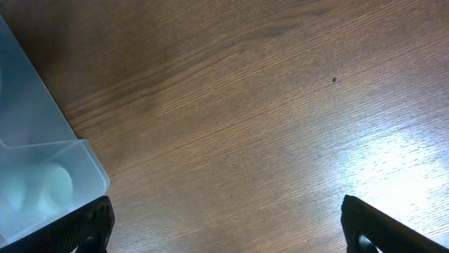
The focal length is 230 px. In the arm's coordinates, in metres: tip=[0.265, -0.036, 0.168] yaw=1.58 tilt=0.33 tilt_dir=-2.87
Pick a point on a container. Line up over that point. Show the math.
Container: at (53, 176)
Going straight down, the gripper lands at: (236, 139)
Gap right in the picture ≈ -0.242 m
Gap up in the picture ≈ -0.058 m
Picture right, in the arm's axes = (cos(yaw), sin(yaw)) = (cos(1.58), sin(1.58)) = (-0.009, 1.000)
Picture up, in the arm's axes = (-sin(yaw), cos(yaw)) = (-1.000, -0.009)
Move = gap right × picture right + gap up × picture up = -0.242 × (-0.009, 1.000) + (-0.058) × (-1.000, -0.009) = (0.060, -0.241) m
Target = tip + move = (0.265, -0.036) + (0.060, -0.241) = (0.325, -0.277) m
Length of the move = √(0.060² + (-0.241)²) = 0.248 m
Lined up to begin with (within 0.02 m)? 0.248 ≥ 0.02, so no
